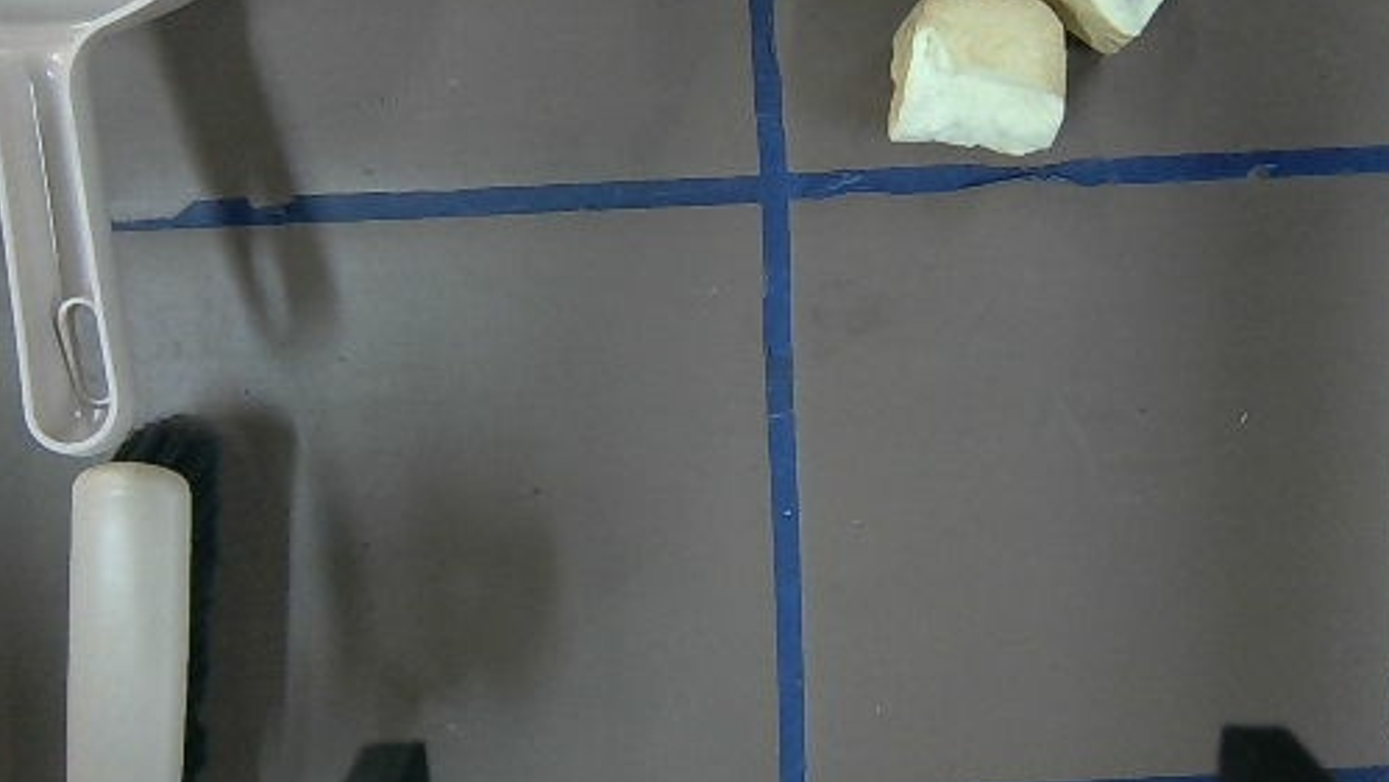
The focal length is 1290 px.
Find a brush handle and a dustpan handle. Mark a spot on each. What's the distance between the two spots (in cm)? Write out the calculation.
Brush handle: at (135, 507), depth ≈ 42.4 cm
Dustpan handle: at (48, 171), depth ≈ 39.6 cm
Gap across the image ≈ 10.9 cm
Depth gap = 42.4 − 39.6 = 2.8 cm
Straight-line distance = √(gap across the image² + depth gap²) = √(10.9² + 2.8²) = 11.3 cm
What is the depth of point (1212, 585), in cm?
48.8
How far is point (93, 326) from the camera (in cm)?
39.5
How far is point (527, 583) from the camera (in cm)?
48.6
